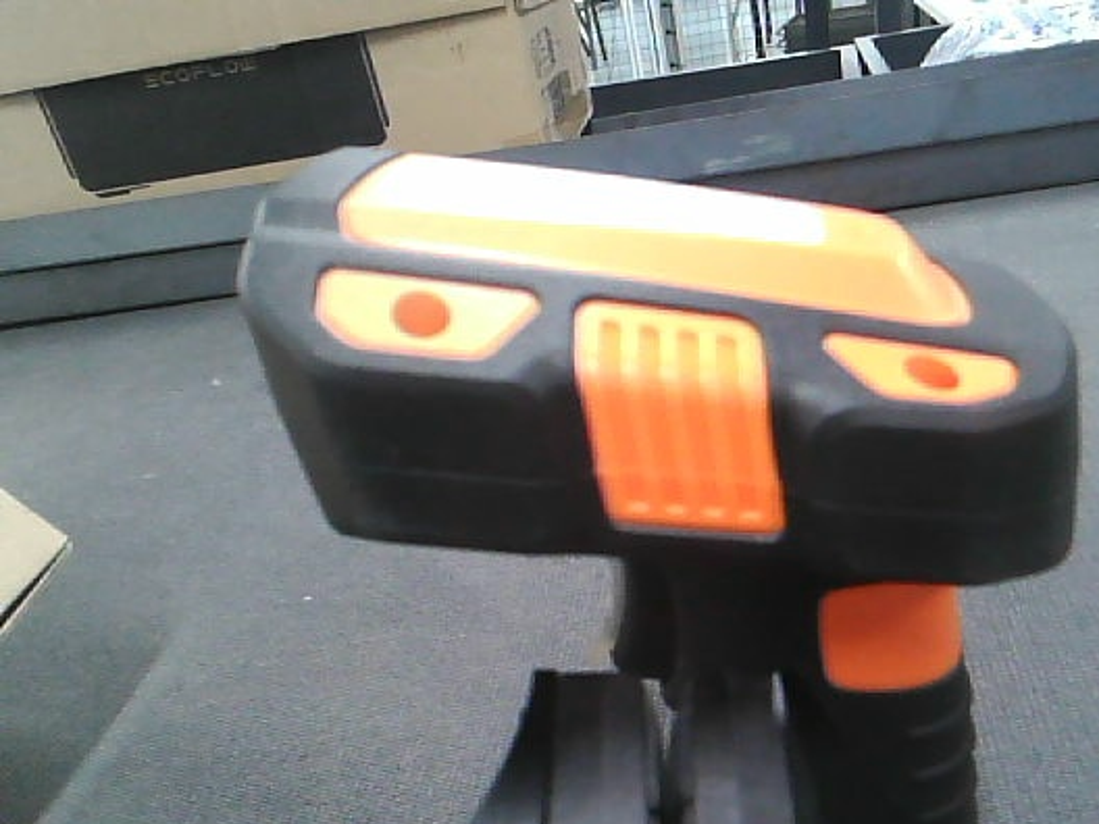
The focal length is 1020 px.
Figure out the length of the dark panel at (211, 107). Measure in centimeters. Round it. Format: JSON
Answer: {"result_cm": 24}
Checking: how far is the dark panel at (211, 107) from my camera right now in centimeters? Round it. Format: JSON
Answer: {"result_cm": 72}
